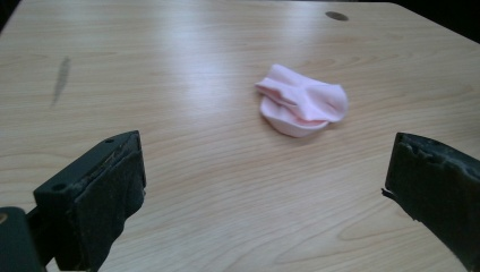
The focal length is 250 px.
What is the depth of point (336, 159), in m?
0.224
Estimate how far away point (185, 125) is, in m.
0.228
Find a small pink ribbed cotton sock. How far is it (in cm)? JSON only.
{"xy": [303, 102], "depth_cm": 25.2}
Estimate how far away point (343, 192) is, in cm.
19.9
